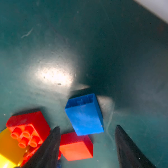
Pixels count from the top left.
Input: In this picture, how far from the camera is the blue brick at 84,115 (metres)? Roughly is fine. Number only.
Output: 0.10
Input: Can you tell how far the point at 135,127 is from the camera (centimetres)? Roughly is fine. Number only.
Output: 12
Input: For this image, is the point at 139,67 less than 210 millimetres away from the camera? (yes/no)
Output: yes
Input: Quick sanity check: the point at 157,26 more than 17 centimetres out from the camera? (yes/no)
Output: no
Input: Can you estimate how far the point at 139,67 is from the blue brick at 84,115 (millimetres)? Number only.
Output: 68
